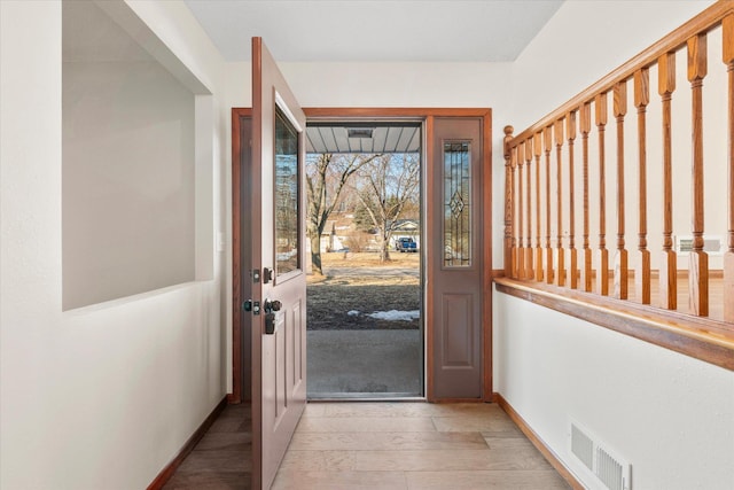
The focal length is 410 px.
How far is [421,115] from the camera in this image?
3102 millimetres

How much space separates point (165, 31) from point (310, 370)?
310 centimetres

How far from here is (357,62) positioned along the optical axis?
10.1 ft

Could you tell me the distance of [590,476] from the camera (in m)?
1.85

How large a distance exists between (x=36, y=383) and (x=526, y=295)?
7.66 feet

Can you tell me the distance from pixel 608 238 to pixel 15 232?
2955 millimetres

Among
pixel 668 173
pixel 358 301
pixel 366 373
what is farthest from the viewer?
pixel 358 301

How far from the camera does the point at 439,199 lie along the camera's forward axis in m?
3.09

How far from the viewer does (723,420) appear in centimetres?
116

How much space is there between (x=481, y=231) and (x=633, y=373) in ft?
5.51

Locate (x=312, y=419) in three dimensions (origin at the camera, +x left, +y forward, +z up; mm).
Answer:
(366, 2787, -1171)

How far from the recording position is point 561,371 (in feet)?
6.95

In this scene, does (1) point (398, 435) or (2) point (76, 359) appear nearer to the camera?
(2) point (76, 359)

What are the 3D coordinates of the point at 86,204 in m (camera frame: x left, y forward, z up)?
(1.89, 2.79, 0.27)

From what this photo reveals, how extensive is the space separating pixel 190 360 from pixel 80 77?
6.71 feet

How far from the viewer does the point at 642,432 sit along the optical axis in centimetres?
150

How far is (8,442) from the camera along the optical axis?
116 centimetres

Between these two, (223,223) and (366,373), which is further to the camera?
(366,373)

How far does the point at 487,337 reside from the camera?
10.2 feet

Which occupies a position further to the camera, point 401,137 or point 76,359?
point 401,137

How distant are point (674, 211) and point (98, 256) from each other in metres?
3.78

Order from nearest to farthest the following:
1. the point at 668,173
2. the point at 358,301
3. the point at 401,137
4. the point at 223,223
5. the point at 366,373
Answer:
the point at 668,173 → the point at 223,223 → the point at 366,373 → the point at 401,137 → the point at 358,301

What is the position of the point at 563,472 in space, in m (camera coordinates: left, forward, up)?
(-0.99, 2.08, -1.14)
